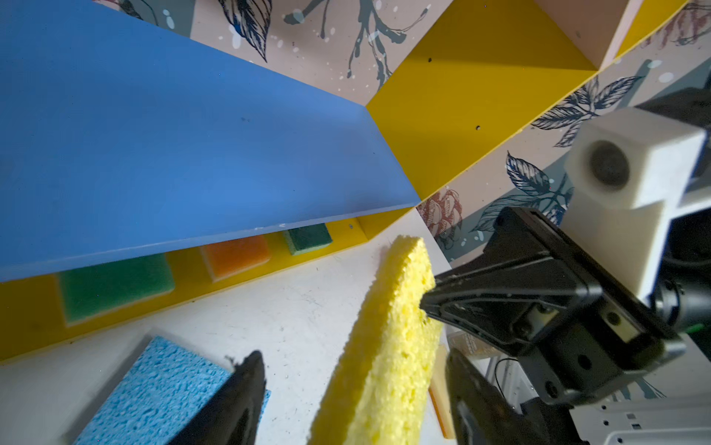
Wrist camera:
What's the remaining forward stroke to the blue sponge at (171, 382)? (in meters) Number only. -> 0.072
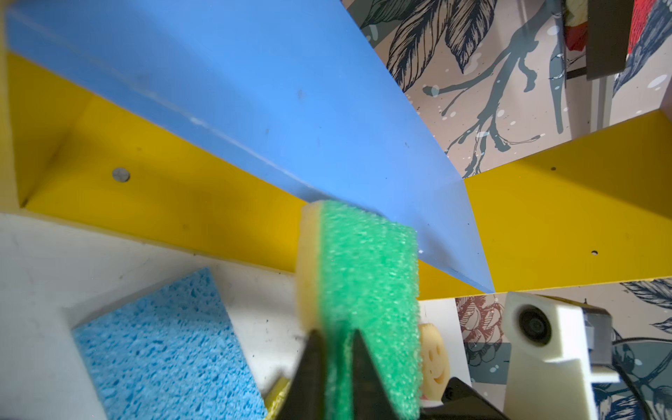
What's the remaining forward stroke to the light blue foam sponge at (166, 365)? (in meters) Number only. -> 0.032
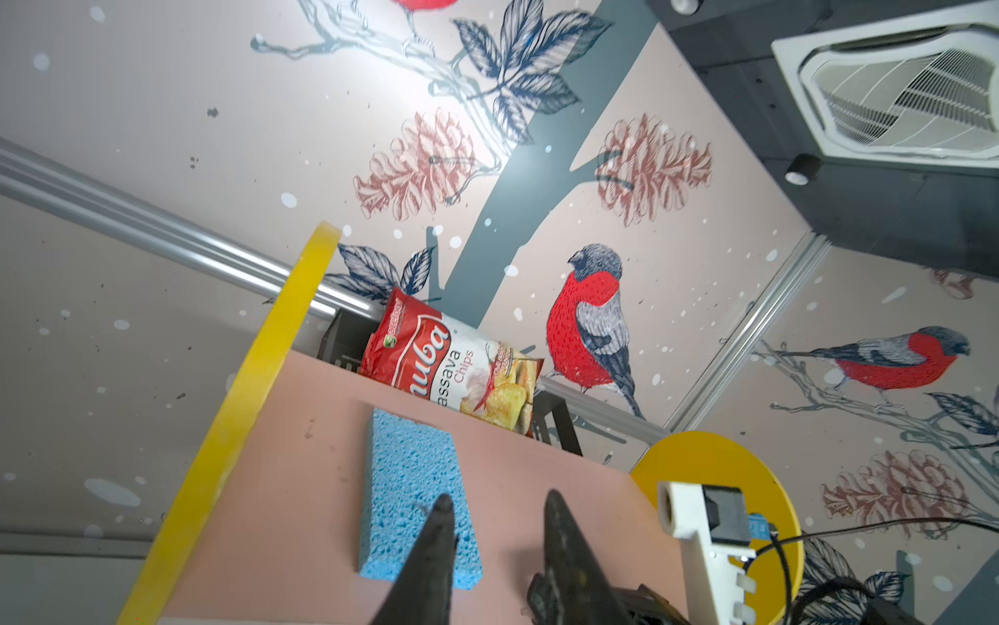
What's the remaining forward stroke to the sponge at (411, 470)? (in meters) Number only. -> 0.115
